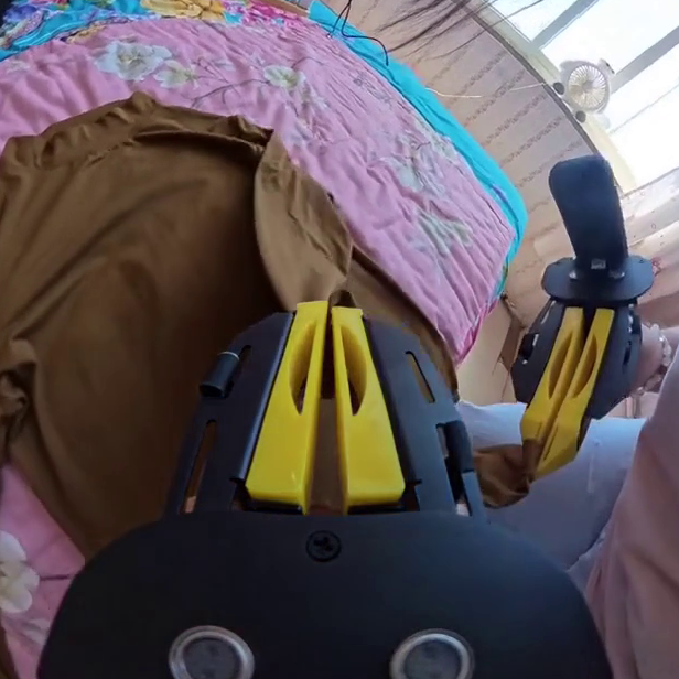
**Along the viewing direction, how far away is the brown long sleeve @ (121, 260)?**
24.0 cm

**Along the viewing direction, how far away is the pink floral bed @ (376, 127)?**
54.6 cm

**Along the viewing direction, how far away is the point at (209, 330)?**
26.8 cm

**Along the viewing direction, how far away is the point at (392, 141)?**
55.8 cm

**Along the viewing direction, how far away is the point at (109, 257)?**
23.5 cm

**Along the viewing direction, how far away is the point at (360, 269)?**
38.6 cm

